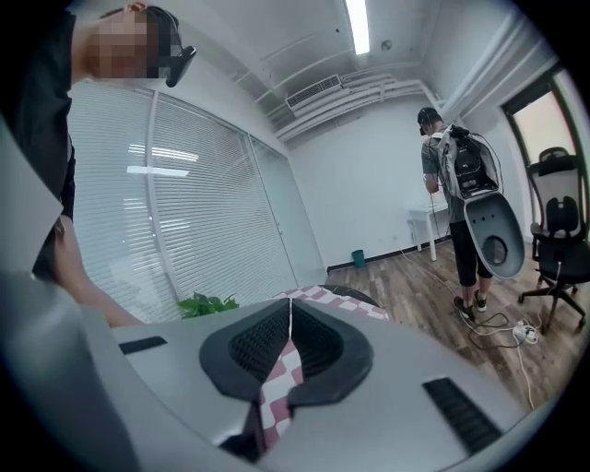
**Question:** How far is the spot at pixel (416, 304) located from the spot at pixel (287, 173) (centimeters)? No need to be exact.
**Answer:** roughly 251 cm

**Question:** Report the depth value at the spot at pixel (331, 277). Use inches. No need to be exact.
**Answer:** roughly 95 in

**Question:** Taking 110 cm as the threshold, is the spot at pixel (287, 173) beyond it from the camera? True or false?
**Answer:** true

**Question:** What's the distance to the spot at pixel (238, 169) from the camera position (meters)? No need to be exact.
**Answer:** roughly 1.21 m

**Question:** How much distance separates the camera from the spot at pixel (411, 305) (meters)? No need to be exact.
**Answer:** roughly 1.07 m

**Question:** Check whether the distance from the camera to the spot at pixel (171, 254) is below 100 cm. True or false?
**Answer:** true

